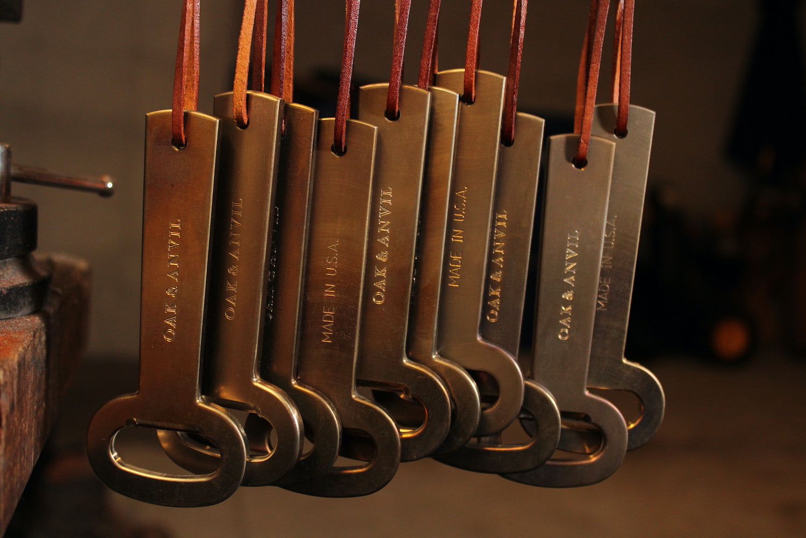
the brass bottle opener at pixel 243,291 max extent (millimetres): 132
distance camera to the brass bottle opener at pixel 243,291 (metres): 0.338
